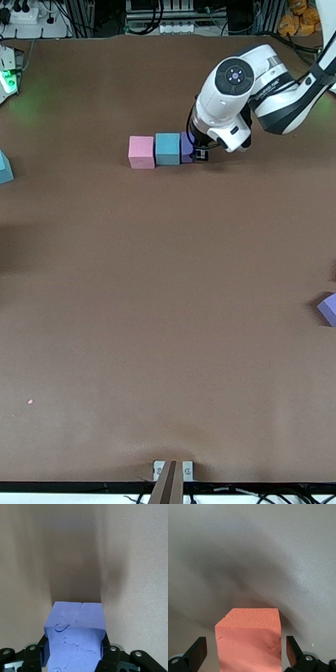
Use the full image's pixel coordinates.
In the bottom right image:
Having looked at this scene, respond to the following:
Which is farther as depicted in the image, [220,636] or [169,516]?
[169,516]

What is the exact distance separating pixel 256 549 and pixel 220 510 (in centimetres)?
6.3

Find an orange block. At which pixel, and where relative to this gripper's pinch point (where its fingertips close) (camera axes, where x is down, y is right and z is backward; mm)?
[248, 642], offset (-16, 3, 52)

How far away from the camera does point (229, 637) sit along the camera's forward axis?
0.11m

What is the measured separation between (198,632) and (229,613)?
0.07 meters

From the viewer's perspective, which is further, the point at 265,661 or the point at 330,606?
the point at 330,606

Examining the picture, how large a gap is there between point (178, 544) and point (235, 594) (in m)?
0.10

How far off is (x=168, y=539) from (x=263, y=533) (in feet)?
0.40

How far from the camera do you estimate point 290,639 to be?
134 mm

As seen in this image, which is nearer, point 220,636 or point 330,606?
point 220,636

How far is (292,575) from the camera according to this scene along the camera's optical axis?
158 millimetres

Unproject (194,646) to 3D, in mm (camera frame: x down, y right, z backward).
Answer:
(55, -53, -126)

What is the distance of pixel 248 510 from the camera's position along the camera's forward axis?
0.15 m

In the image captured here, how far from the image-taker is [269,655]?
111 mm

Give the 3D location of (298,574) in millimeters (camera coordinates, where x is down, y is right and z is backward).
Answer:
(-16, 55, -157)

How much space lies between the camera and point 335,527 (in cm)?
14.4

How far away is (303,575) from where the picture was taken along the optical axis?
157mm

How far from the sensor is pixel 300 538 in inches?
5.94
